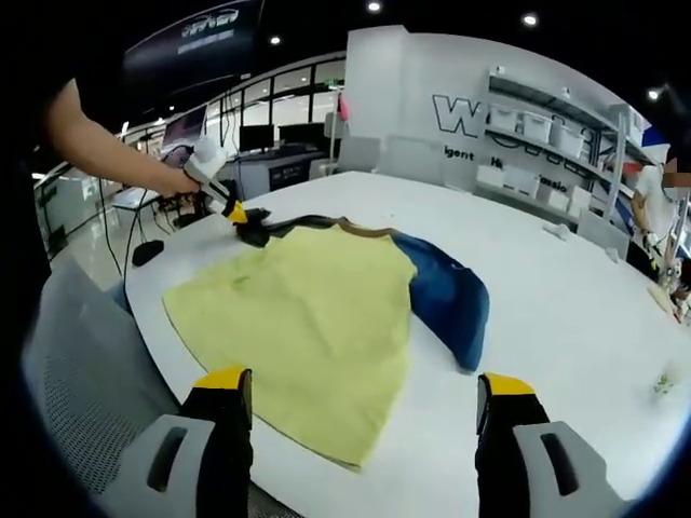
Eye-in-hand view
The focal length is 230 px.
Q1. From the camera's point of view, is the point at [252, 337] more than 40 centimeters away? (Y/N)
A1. N.

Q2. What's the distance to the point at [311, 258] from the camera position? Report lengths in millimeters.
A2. 378 millimeters.

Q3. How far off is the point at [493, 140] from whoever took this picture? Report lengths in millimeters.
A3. 1957 millimeters.

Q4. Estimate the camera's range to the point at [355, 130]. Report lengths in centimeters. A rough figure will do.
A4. 238 centimeters.

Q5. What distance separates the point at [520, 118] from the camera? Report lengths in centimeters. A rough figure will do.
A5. 132 centimeters.

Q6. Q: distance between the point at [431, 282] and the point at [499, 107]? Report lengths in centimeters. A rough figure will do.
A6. 217 centimeters.

